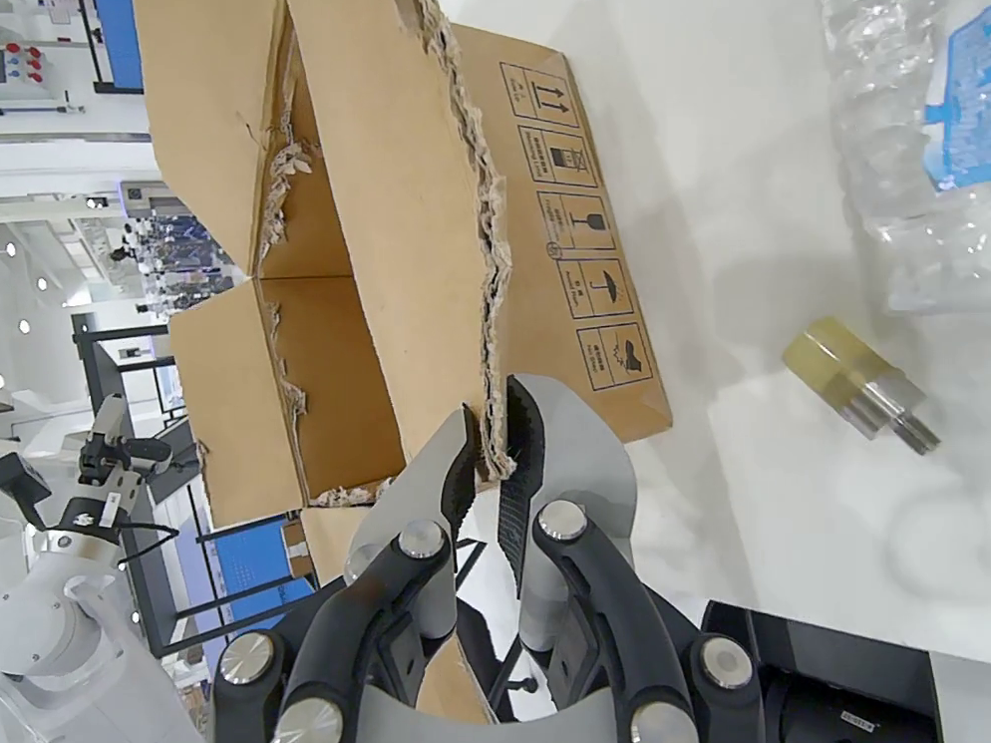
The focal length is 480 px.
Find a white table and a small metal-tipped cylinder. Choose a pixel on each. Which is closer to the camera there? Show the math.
White table: at (746, 222), depth ~ 21.3 cm
Small metal-tipped cylinder: at (854, 394), depth ~ 17.4 cm
Compare the depths: 17.4 < 21.3
Answer: small metal-tipped cylinder
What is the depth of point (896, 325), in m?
0.172
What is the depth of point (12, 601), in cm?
42.5
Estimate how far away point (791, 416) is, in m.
0.215
